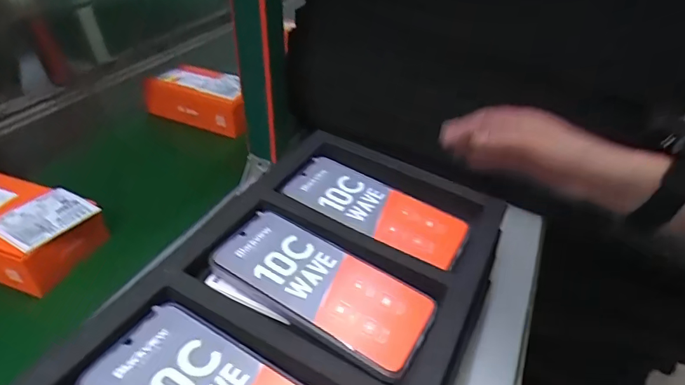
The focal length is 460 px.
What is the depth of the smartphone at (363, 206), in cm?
44.6
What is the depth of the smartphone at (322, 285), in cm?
36.3
